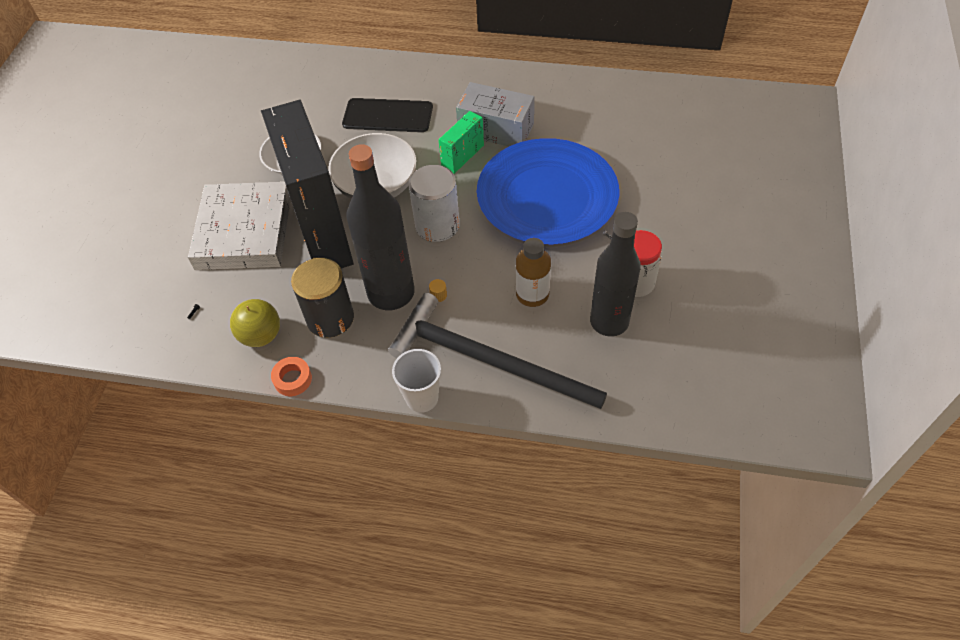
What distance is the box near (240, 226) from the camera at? About 4.4 feet
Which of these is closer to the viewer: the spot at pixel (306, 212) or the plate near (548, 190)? The spot at pixel (306, 212)
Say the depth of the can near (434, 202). About 4.2 feet
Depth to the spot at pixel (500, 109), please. About 4.7 feet
